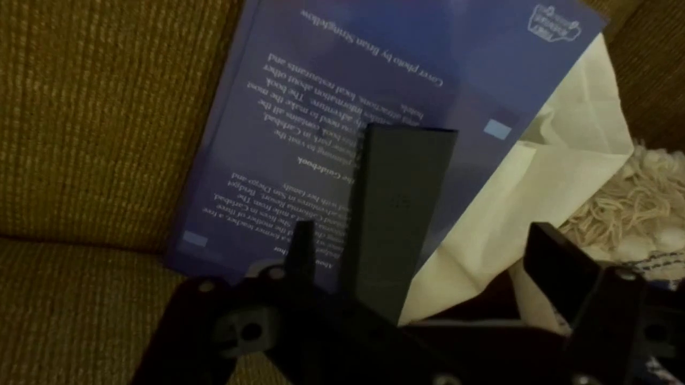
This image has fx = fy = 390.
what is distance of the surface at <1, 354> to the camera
Roughly 0.175 metres
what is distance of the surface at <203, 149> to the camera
Roughly 0.208 metres
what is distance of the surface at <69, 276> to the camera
Roughly 0.217 metres
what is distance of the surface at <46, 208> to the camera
Roughly 0.225 metres
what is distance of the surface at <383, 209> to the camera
Roughly 0.207 metres
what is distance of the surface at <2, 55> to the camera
Roughly 0.176 metres
